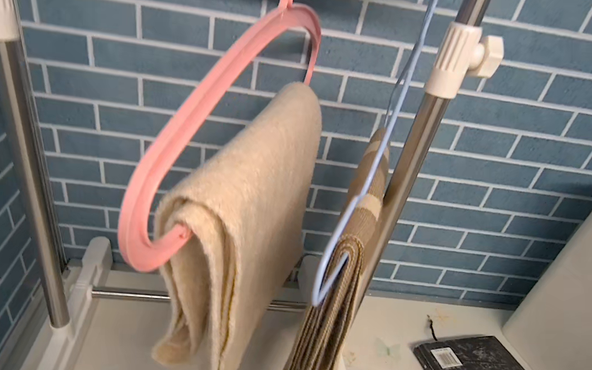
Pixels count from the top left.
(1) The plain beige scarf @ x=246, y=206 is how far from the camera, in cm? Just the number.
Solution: 26
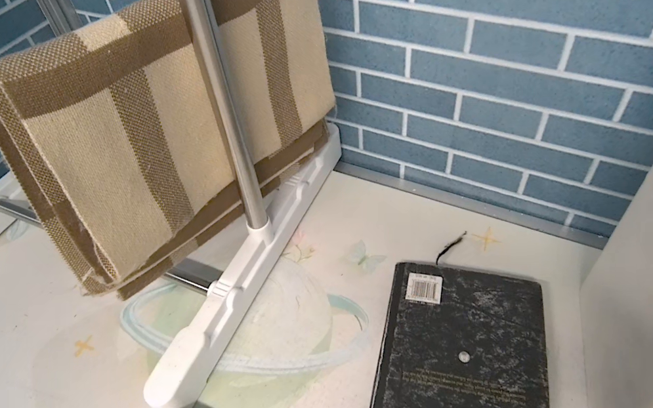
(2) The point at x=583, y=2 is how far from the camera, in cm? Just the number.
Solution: 39
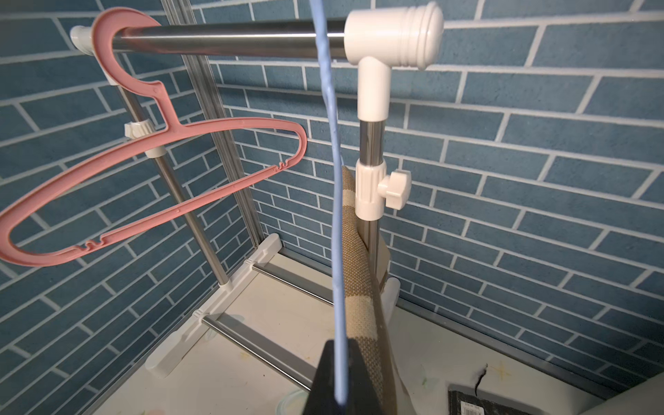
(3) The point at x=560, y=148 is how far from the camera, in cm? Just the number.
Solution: 29
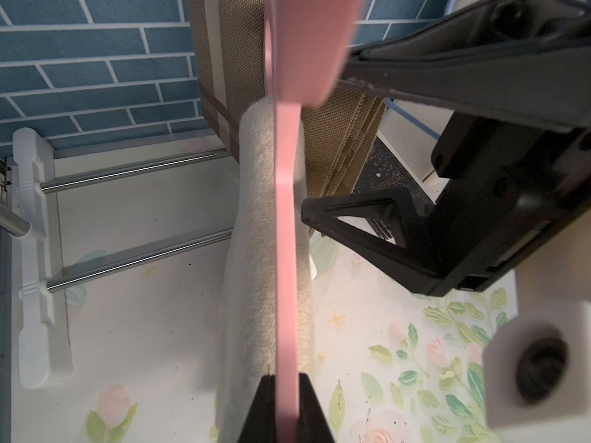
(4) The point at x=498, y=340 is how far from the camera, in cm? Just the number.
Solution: 9
